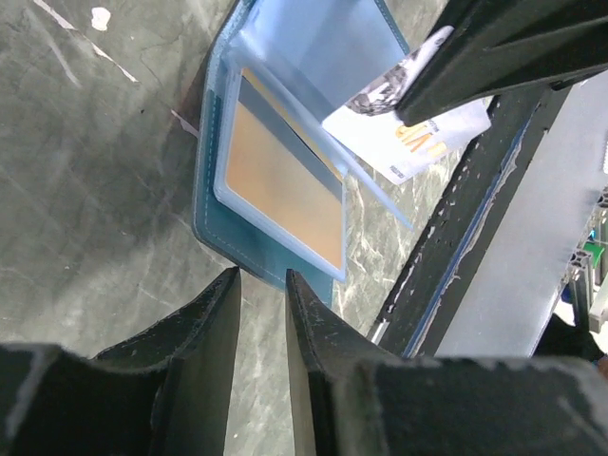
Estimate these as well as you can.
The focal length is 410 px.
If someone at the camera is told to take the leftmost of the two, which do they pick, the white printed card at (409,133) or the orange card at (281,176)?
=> the orange card
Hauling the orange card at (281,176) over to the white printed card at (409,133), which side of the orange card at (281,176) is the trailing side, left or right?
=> left
